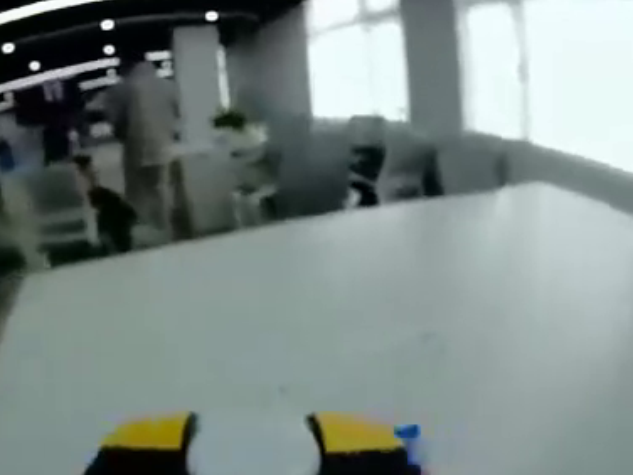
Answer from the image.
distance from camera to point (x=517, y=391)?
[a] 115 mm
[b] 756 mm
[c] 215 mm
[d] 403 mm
d
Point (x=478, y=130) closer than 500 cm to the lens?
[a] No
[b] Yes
b
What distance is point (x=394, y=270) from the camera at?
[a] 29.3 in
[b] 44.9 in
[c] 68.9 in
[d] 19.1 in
a
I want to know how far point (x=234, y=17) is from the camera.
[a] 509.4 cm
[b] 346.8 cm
a
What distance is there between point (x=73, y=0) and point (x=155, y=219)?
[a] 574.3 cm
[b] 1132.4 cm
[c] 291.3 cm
c
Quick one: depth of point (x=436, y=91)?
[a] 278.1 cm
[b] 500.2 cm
a
